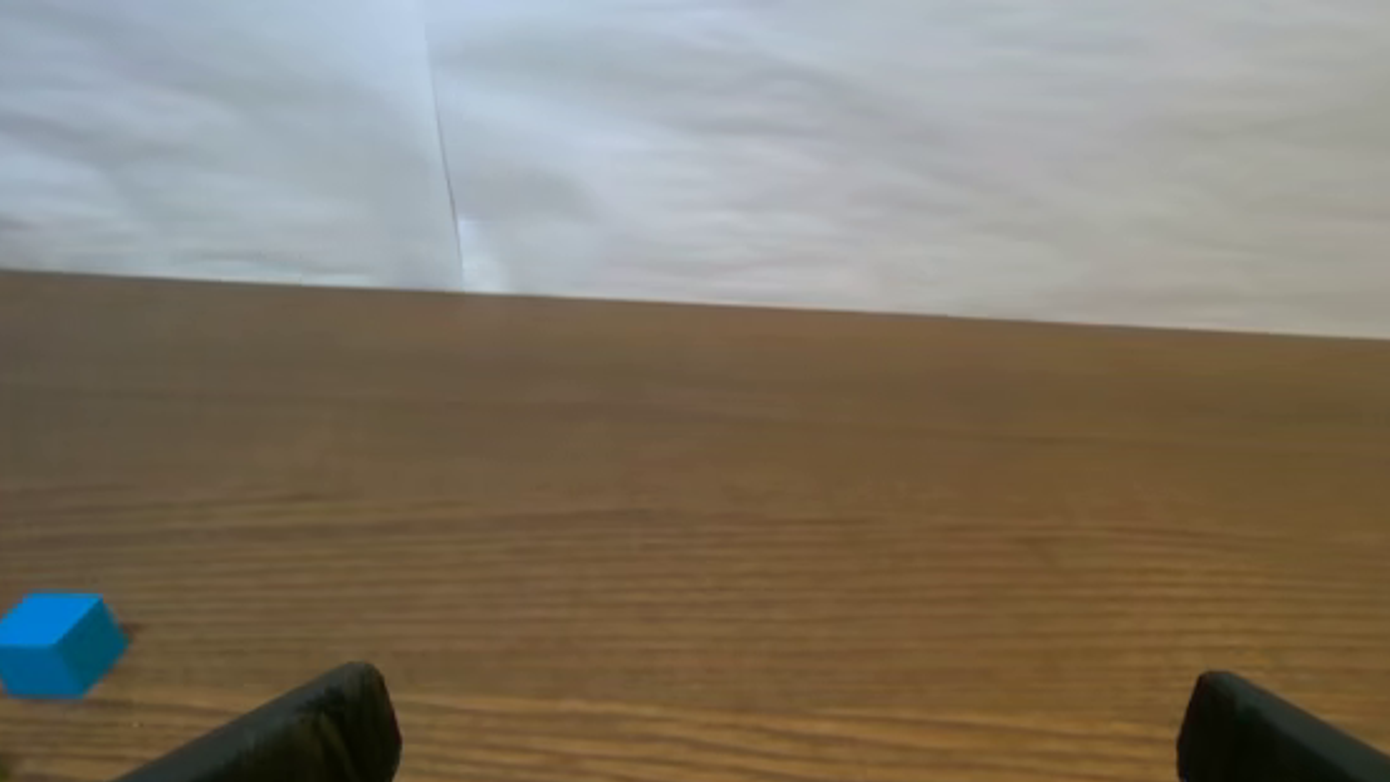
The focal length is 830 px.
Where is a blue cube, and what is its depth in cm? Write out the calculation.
Pixel: (54, 639)
Opposite edges: (55, 594), (55, 697)
Size in the image = 697 - 594 = 103 px
Real size: about 3.7 cm
Depth = focal length * real size / size in the image = 830 * 3.7 / 103 = 29.8 cm
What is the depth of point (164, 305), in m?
0.592
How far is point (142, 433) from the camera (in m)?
0.450
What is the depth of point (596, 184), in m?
0.590
